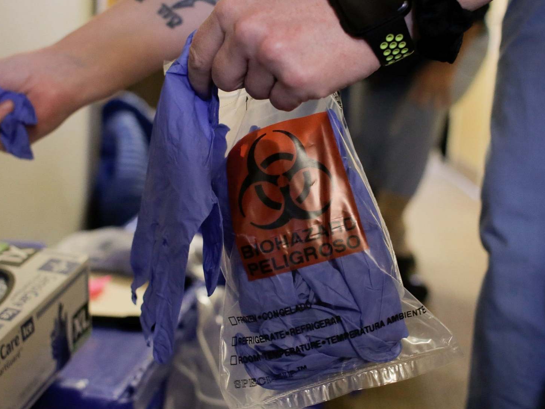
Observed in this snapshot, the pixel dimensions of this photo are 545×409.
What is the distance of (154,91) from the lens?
5.85 feet

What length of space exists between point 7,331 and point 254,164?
27 cm

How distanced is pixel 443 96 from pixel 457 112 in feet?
7.43

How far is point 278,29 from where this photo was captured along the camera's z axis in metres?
0.37

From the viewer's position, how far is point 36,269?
611mm

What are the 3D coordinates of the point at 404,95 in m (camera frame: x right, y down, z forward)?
(0.33, -0.27, 1.43)

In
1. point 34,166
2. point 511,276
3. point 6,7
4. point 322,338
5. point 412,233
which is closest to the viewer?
point 322,338

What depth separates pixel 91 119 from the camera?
4.44 feet

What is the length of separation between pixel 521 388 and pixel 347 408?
1.86 feet

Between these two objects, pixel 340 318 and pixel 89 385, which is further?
pixel 89 385

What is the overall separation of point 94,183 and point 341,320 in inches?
42.3

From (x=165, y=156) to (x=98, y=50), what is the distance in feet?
0.92

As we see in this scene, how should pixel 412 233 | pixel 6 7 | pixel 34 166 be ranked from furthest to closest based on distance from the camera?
1. pixel 412 233
2. pixel 34 166
3. pixel 6 7

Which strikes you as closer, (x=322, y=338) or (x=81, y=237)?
(x=322, y=338)

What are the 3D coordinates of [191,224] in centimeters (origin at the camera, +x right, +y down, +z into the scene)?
(-6, 1, 42)

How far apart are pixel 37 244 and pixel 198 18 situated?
379 millimetres

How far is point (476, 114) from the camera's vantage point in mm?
3269

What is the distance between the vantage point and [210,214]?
0.46 meters

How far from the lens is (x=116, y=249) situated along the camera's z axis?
3.41 ft

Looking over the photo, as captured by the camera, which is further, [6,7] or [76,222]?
[76,222]

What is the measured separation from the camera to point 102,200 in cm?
137

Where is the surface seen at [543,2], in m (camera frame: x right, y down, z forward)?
(0.27, -0.20, 0.58)

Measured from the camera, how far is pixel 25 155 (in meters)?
0.62
